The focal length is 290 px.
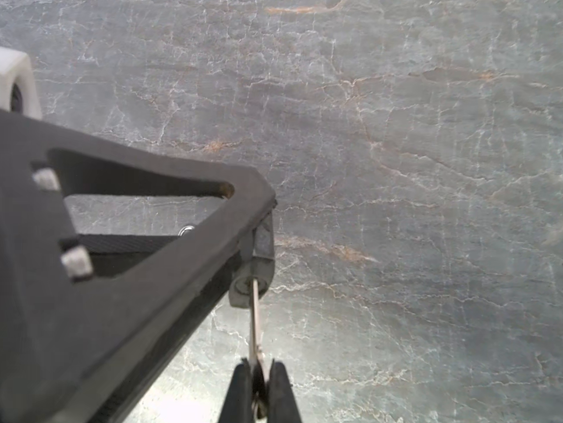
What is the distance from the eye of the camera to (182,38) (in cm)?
34.0

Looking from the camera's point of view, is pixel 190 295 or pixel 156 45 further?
pixel 156 45

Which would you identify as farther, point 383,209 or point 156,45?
point 156,45

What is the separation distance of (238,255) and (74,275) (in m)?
0.054

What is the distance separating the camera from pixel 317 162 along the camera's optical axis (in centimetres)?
28.9

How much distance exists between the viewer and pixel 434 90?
30.1cm

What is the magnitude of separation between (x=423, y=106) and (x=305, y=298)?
205mm

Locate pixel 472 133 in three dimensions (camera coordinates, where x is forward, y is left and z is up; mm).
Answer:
(288, -173, 67)

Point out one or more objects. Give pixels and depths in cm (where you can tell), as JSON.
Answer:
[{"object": "thin silvery key", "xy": [254, 319]}, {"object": "grey padlock", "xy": [258, 251], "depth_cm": 9.5}]

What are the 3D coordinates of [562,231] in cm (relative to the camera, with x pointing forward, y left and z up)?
(26.2, -22.7, -1.5)

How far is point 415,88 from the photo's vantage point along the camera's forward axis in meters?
0.303

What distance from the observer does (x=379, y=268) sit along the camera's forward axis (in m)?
0.261

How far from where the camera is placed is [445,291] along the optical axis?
25.4 centimetres

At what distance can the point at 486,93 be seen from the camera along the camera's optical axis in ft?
0.976

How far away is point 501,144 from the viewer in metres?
0.283

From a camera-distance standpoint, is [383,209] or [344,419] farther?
[383,209]

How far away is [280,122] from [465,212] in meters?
0.184

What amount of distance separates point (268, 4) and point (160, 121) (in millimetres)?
180
